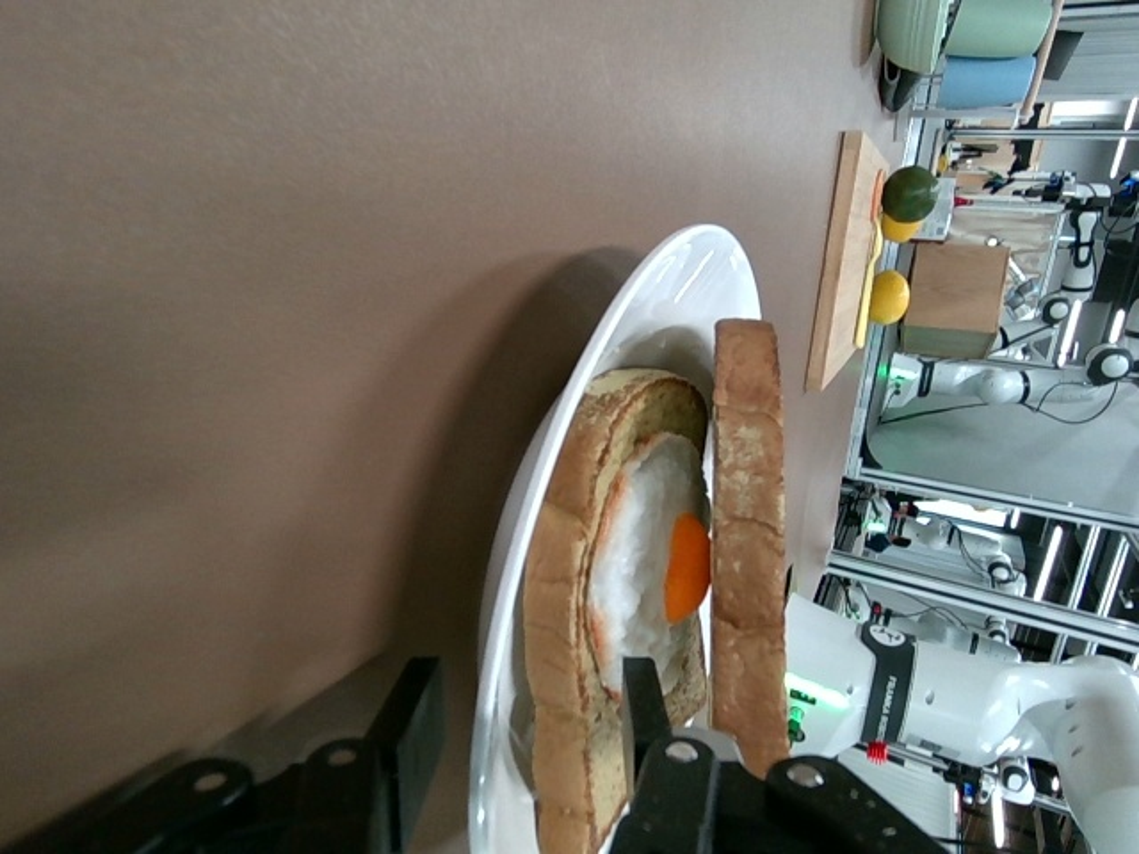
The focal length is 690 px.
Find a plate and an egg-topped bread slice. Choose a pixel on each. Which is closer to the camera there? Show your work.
Plate: pixel (694, 283), depth ≈ 21.6 cm
Egg-topped bread slice: pixel (618, 547), depth ≈ 19.1 cm
Comparison: 19.1 < 21.6
Closer to the camera: egg-topped bread slice
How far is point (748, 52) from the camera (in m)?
0.314
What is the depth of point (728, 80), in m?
0.295
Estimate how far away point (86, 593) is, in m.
0.092
